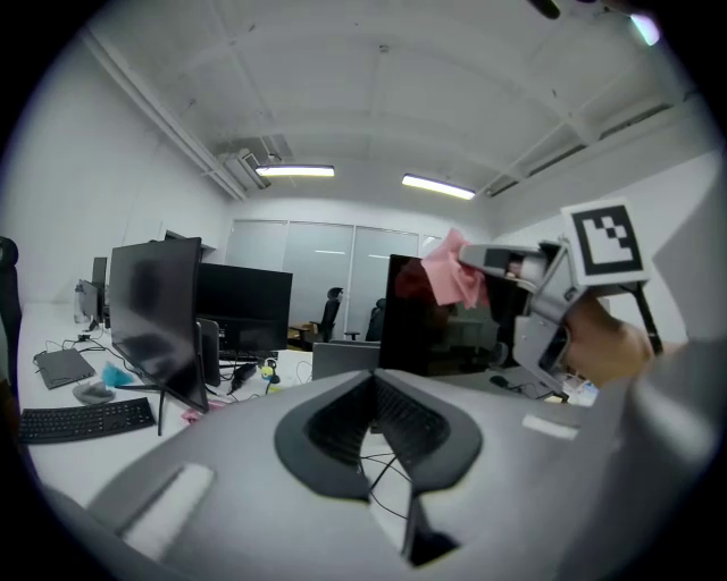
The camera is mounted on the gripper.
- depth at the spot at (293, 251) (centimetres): 276
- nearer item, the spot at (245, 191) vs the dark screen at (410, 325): dark screen at (410, 325)
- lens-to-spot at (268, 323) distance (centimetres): 71
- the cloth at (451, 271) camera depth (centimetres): 20
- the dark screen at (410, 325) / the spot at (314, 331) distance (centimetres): 230
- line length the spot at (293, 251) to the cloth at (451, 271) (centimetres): 294
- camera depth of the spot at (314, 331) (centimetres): 238
